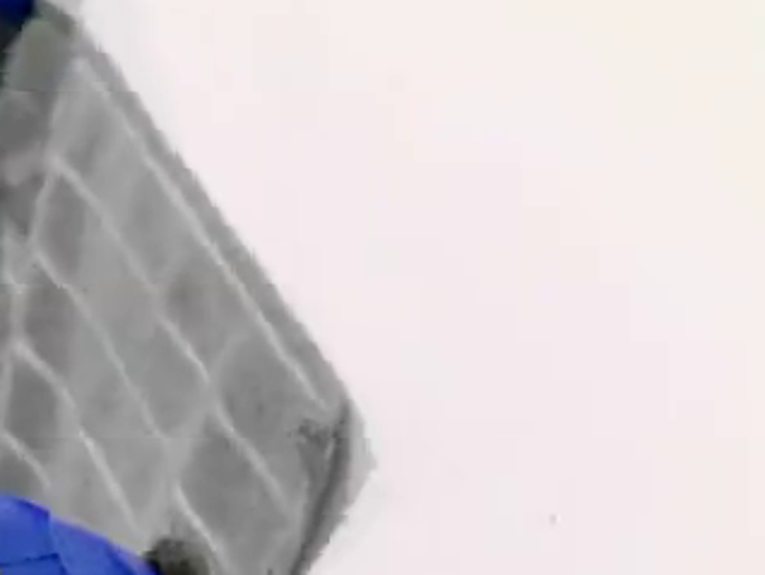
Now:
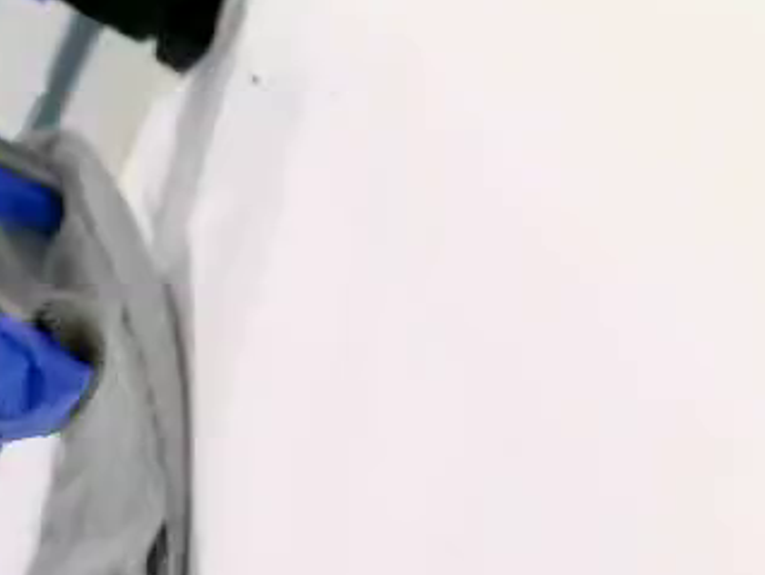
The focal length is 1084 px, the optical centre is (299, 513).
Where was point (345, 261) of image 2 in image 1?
[207, 45]
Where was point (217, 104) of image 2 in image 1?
out of view
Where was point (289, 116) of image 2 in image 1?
out of view
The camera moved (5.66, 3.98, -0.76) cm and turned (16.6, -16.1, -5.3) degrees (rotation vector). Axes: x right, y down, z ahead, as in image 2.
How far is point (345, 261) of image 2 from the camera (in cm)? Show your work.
Same point in image 1: (207, 45)
Lens distortion: small
With the camera's turn undone = (207, 45) rotated by (-16.6, 16.1, 5.3) degrees = (539, 388)
Disparity in x = 539 - 345 = 194 px
Pixels from centre = 539 - 299 = 240 px
Depth = (focal length * move right - pixels from centre * move ahead) / disparity = (1084 * 5.66 - 240 * (-0.76)) / 194 = (6135.44 - (-182.4)) / 194 = 6317.84 / 194 = 32.6 cm
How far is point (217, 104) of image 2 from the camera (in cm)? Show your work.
Same point in image 1: out of view, so can't triangulate
Estimated depth ~ 51.2 cm
